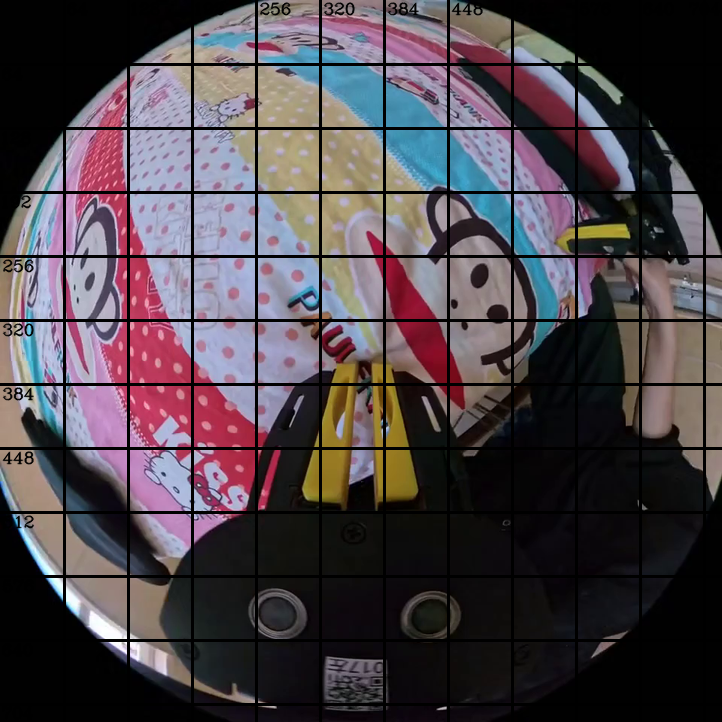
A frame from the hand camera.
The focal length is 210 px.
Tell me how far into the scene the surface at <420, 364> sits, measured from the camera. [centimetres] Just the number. 22.4
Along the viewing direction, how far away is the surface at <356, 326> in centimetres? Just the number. 20.2
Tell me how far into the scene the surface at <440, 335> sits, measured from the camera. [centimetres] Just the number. 21.8
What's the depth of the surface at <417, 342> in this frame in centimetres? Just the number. 21.8
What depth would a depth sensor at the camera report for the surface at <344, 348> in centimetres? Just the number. 20.4
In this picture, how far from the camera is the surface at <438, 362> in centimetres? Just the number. 22.8
